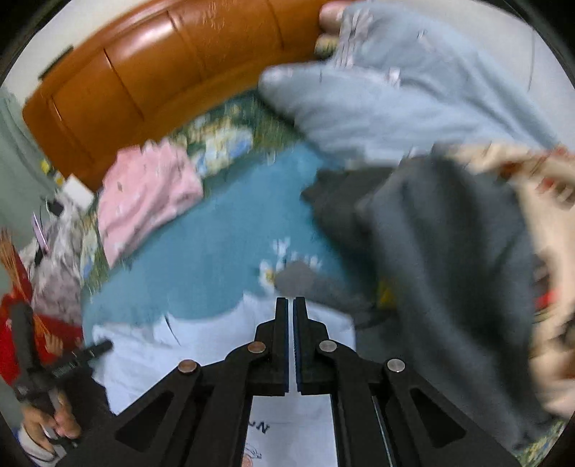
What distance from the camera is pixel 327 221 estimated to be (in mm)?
287

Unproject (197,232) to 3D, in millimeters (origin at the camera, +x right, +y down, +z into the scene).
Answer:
(-169, -22, 391)

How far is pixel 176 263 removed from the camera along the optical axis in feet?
1.192

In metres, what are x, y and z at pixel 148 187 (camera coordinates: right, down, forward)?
(-0.276, -0.114, 0.368)

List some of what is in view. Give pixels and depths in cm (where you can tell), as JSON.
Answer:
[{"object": "shirt", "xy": [143, 345], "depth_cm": 28.2}, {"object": "wooden headboard", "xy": [161, 72]}]

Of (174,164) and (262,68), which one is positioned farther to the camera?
(262,68)

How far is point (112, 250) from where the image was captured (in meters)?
0.362

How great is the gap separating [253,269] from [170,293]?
15.6cm

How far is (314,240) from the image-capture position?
33.0cm

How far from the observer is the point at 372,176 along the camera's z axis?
0.911 ft

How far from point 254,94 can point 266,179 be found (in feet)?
1.781

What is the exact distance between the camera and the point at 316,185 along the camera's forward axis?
35.3cm

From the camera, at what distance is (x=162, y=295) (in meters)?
0.334

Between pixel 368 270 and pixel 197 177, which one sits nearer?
pixel 368 270

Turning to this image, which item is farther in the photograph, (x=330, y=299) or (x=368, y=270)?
(x=368, y=270)

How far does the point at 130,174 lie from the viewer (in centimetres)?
39.4

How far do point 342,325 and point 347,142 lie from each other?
0.312m

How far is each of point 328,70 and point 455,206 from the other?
411 millimetres
